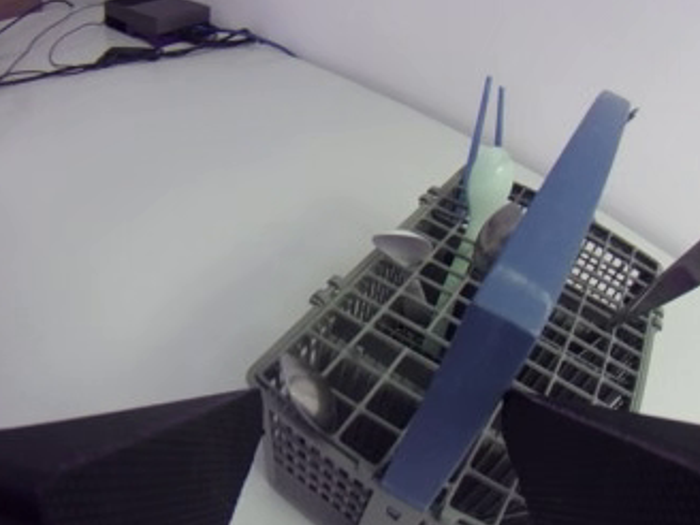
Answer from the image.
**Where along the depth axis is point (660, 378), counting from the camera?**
35 centimeters

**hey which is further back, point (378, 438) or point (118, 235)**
Point (118, 235)

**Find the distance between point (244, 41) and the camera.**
76 centimeters

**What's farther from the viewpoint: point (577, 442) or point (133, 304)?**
Point (133, 304)

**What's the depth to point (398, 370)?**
19 centimeters

